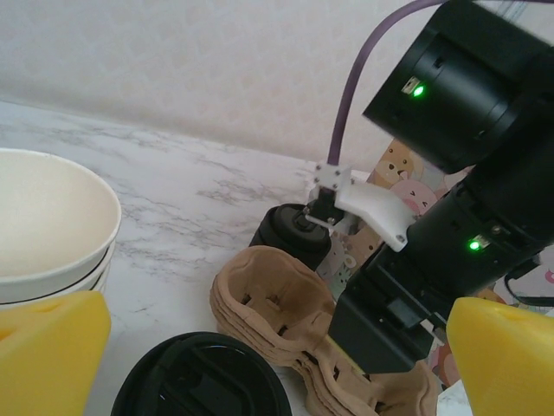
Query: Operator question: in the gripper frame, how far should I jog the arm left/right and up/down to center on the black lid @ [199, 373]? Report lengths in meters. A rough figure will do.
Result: Left 0.04 m, down 0.08 m
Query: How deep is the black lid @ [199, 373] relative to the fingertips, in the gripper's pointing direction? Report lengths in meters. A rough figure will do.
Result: 0.03 m
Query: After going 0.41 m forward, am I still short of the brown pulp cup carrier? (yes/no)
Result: No
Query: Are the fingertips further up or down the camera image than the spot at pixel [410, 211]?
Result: Down
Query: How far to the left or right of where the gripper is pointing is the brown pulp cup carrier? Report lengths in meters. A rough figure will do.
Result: Left 0.01 m
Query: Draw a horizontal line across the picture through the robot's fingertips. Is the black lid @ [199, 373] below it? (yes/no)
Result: Yes
